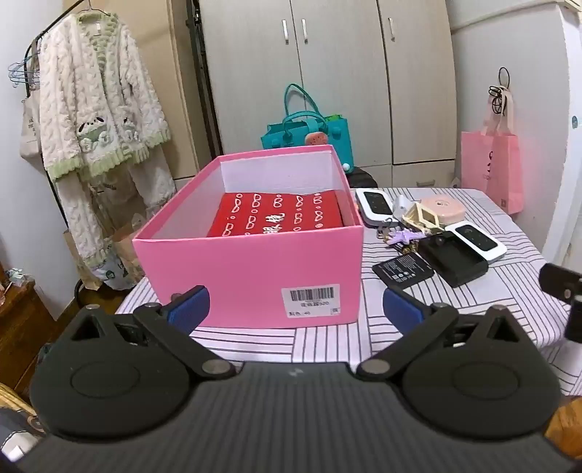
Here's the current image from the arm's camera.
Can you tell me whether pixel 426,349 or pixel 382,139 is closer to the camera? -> pixel 426,349
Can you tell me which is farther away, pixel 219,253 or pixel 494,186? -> pixel 494,186
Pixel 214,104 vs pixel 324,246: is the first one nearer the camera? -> no
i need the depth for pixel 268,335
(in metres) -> 0.245 metres
